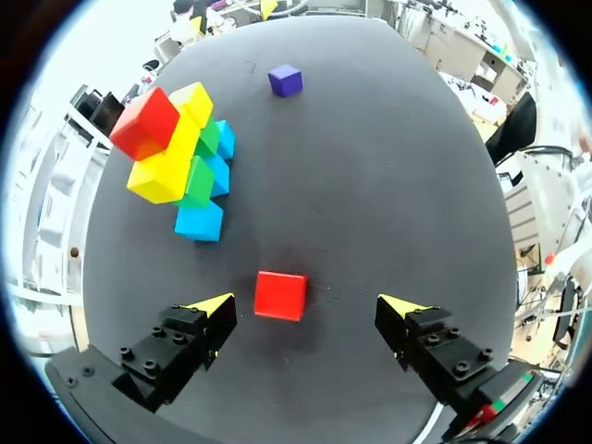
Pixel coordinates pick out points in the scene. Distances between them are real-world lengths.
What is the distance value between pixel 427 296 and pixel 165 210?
0.279 m

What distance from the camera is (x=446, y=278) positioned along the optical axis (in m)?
0.137

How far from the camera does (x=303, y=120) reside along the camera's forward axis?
19.3 cm

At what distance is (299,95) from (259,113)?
0.055 meters

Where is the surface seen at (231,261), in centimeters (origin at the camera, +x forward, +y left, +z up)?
(15.8, 6.3, -3.0)

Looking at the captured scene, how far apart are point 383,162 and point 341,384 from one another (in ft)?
0.677

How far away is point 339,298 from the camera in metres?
0.143

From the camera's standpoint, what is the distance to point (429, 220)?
153 mm

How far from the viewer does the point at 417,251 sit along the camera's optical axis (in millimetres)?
147

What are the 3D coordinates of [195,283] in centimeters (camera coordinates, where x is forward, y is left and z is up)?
(15.5, 10.2, -5.3)

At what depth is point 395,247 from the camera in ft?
0.491

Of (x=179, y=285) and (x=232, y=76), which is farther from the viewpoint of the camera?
(x=232, y=76)

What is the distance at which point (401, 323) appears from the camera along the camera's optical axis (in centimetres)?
7.3

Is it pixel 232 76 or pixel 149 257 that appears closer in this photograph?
pixel 149 257

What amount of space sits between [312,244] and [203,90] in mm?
158

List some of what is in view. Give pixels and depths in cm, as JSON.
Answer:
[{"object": "loose red cube", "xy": [279, 294], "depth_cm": 12.2}]

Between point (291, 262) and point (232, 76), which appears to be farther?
point (232, 76)

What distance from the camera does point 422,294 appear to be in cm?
13.7
